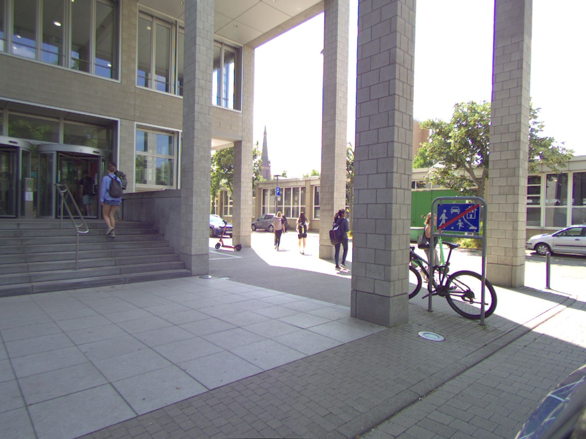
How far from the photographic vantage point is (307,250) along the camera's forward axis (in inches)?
625

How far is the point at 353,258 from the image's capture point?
5284mm

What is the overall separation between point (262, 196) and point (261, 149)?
17.6 ft

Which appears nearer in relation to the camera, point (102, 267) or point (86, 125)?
point (102, 267)

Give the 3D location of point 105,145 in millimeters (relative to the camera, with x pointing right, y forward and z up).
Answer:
(-7127, 13352, 2725)

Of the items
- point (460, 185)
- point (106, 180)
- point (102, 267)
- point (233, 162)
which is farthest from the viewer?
point (460, 185)

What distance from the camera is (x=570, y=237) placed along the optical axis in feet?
57.3

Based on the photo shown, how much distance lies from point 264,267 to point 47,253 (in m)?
5.27

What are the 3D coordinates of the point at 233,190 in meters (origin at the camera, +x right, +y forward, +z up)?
(-2.79, 16.77, 1.30)

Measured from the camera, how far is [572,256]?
1738 centimetres

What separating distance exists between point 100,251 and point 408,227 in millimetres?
6802

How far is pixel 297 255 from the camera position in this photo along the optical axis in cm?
1347

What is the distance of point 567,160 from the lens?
20557 millimetres

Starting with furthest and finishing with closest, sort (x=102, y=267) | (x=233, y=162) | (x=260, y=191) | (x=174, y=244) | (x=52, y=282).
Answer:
(x=260, y=191) → (x=233, y=162) → (x=174, y=244) → (x=102, y=267) → (x=52, y=282)

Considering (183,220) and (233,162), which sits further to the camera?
(233,162)

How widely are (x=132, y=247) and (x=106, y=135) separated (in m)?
6.54

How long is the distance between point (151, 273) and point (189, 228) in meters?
1.42

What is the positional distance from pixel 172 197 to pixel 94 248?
227cm

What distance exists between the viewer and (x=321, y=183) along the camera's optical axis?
1295 centimetres

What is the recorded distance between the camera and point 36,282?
6668 mm

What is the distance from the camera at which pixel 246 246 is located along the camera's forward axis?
54.7 feet

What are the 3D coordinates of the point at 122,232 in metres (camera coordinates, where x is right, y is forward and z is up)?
(-4.56, 9.42, -0.33)
